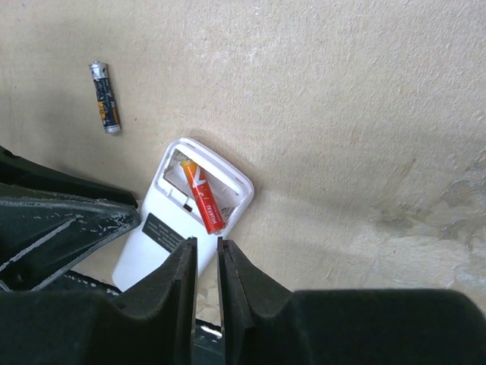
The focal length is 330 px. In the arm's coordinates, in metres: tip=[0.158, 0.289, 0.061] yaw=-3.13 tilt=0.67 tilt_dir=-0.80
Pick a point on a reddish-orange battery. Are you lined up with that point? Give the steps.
Reddish-orange battery: at (200, 186)
Where the gripper would land if lowered vertically: (238, 217)
Error right in the image: about -0.021 m
Error up in the image: about 0.015 m
Image right, in the arm's axes = (cos(yaw), sin(yaw)) = (cos(-3.13), sin(-3.13)) = (-1.000, -0.012)
Image up, in the arm's axes = (-sin(yaw), cos(yaw)) = (0.012, -1.000)
Move = error right * image right + error up * image up = -0.021 * (-1.000, -0.012) + 0.015 * (0.012, -1.000) = (0.021, -0.015) m
Target = tip + move = (0.158, 0.289) + (0.021, -0.015) = (0.179, 0.274) m
Distance to move = sqrt(0.021^2 + (-0.015)^2) = 0.026 m
Lined up (within 0.02 m)? 0.026 >= 0.02, so no
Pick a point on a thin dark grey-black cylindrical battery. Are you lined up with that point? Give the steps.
Thin dark grey-black cylindrical battery: at (108, 110)
Where the gripper would land if lowered vertically: (238, 217)
Error right in the image: about -0.089 m
Error up in the image: about 0.051 m
Image right, in the arm's axes = (cos(yaw), sin(yaw)) = (cos(-3.13), sin(-3.13)) = (-1.000, -0.012)
Image up, in the arm's axes = (-sin(yaw), cos(yaw)) = (0.012, -1.000)
Move = error right * image right + error up * image up = -0.089 * (-1.000, -0.012) + 0.051 * (0.012, -1.000) = (0.090, -0.050) m
Target = tip + move = (0.158, 0.289) + (0.090, -0.050) = (0.248, 0.239) m
Distance to move = sqrt(0.090^2 + (-0.050)^2) = 0.103 m
Lined up (within 0.02 m)? 0.103 >= 0.02, so no
